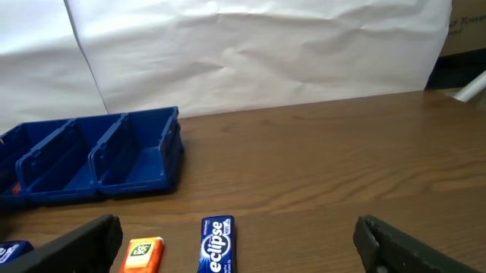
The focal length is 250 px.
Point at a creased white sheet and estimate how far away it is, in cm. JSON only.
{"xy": [206, 56], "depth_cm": 54.9}
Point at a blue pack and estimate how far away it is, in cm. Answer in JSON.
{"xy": [218, 235], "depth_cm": 27.3}
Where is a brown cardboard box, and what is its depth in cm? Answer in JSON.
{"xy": [466, 36], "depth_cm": 63.0}
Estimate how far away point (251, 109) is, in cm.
62.4
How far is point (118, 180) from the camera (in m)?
0.387
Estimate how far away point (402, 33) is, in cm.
55.6
